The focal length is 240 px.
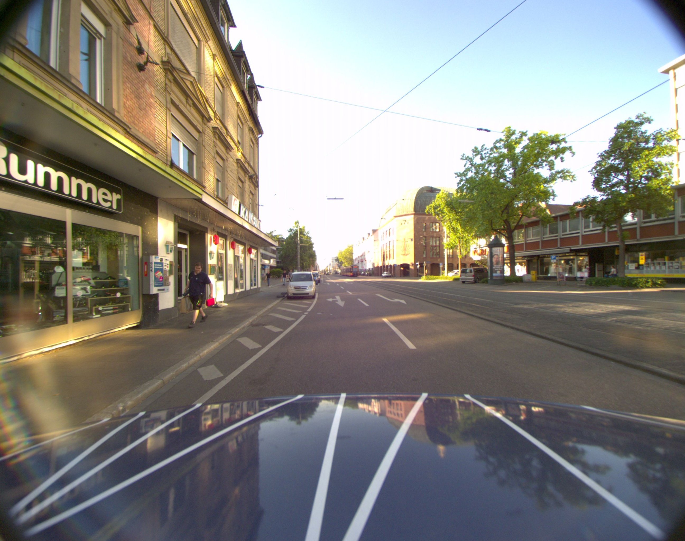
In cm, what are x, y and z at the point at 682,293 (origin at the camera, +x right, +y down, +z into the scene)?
(2170, 127, 1541)

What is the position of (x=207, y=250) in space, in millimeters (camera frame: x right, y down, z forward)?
(-5803, -958, 10200)

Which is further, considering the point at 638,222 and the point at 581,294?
the point at 638,222

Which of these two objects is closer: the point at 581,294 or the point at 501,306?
the point at 501,306

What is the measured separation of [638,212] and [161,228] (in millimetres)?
35070

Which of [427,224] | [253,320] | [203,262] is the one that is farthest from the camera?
[427,224]

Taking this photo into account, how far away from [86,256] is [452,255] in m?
66.3

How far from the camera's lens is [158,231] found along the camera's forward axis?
23.6 ft

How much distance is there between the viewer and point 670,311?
9.40 m

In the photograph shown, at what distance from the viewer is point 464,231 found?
38168 millimetres

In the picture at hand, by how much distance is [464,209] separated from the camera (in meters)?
31.6

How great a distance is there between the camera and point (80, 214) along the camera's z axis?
479 centimetres

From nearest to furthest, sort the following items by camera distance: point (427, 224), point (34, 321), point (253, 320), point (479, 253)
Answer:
1. point (34, 321)
2. point (253, 320)
3. point (479, 253)
4. point (427, 224)

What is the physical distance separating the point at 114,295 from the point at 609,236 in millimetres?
36547

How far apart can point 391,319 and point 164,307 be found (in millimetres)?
7199

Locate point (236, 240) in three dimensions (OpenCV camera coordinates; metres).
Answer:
(-6.13, -1.86, 13.76)

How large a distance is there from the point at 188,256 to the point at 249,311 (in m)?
3.31

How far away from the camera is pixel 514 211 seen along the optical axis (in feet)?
95.5

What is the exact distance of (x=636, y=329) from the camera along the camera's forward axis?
19.8ft

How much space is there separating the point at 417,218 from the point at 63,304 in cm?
6296

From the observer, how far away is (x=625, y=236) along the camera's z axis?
19333mm

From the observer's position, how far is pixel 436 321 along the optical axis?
7.69m

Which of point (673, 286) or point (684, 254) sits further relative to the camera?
point (684, 254)
